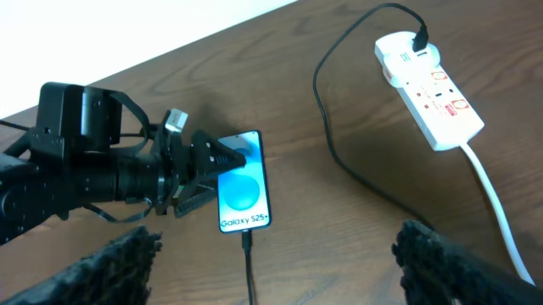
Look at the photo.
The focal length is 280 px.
Is the phone near <243, 183> left or right of the gripper, and by how much? [inches]

1.6in left.

How far should you strafe to line up with the strip near <428, 85>? [inches]

8.7in right.

how far ahead of the gripper tips is the phone near <243, 183> along its axis
[inches]

Roughly 11.4in.

What is the depth value of the strip near <428, 85>? [inches]

Roughly 15.1in.

